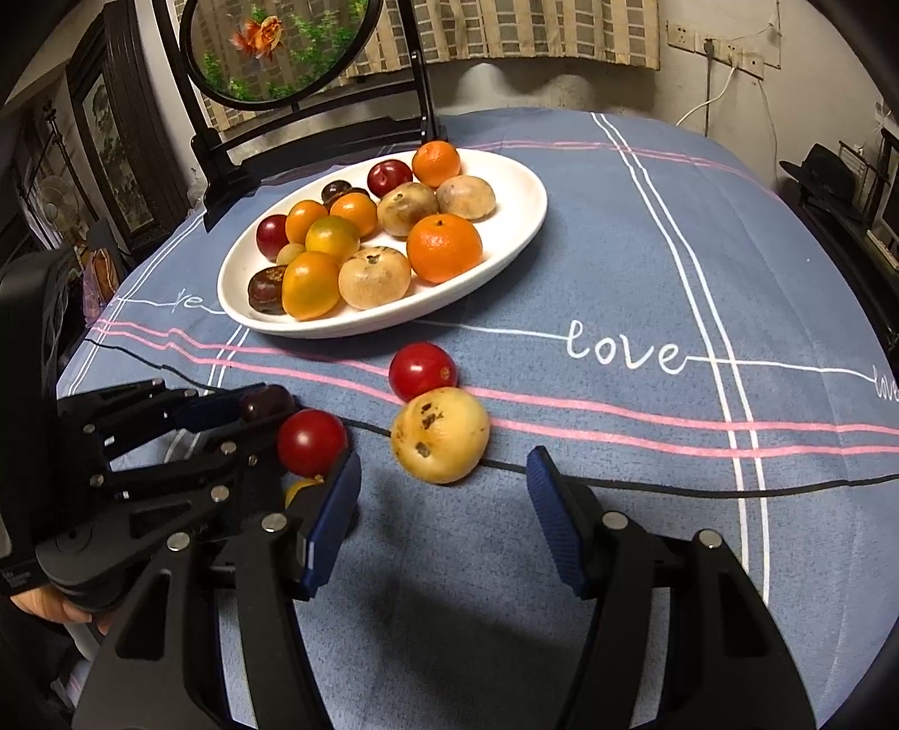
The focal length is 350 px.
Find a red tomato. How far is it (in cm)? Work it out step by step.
Location: (420, 368)
Opposite edges: (389, 379), (451, 359)
Apparent size = sqrt((451 - 389)^2 + (379 - 359)^2) = 65 px
Physical size ≈ 2.9 cm
Distance from the camera = focal length * physical size / apparent size = 350 * 2.9 / 65 = 15.6 cm
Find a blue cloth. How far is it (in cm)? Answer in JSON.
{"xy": [669, 305], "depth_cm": 16.5}
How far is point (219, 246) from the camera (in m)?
0.33
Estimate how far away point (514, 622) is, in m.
0.10
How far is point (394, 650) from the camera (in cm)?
9.6
